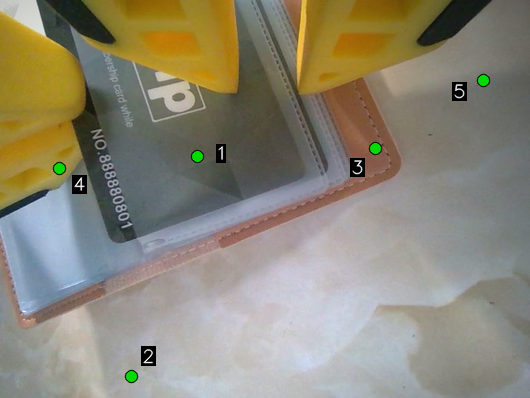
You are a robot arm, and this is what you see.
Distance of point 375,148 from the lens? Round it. 0.09 meters.
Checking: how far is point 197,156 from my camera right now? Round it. 0.09 meters.
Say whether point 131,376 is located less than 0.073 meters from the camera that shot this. No.
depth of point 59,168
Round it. 0.09 meters.
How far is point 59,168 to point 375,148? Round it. 0.09 meters.
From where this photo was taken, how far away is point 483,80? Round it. 0.08 meters.
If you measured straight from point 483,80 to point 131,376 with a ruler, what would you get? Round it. 0.16 meters.
